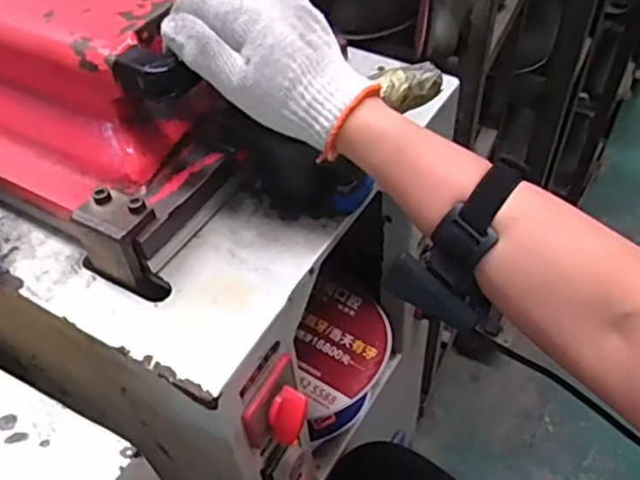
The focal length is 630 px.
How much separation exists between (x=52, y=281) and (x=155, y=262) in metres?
0.077

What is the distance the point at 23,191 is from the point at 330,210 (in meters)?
0.236

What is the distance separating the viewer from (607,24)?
119.0cm

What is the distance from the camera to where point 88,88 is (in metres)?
0.449

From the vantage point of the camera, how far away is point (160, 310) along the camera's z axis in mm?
451

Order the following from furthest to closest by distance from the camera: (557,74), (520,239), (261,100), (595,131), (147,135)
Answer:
1. (595,131)
2. (557,74)
3. (147,135)
4. (261,100)
5. (520,239)

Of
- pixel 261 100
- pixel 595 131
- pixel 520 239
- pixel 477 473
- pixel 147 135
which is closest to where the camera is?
pixel 520 239

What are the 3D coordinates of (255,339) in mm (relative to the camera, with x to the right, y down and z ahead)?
(-44, 68, 431)

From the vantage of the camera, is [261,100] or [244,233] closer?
[261,100]

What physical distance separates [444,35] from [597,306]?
0.393 m

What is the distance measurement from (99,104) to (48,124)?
6.6 cm

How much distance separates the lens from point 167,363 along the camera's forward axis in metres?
0.419

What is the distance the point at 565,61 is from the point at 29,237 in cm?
80.6

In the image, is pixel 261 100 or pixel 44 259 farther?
pixel 44 259

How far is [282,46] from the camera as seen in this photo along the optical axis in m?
0.417

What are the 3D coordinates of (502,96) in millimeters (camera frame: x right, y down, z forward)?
(294, -230, 1022)

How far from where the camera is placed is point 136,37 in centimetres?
44.5

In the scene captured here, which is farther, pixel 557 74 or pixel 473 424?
pixel 473 424

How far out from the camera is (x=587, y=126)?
1.337 meters

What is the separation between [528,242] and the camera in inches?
14.87

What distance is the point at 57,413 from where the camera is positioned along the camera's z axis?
0.403 metres

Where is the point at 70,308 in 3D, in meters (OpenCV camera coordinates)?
(-0.179, 0.050, 0.456)

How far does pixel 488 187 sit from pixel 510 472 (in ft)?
3.254
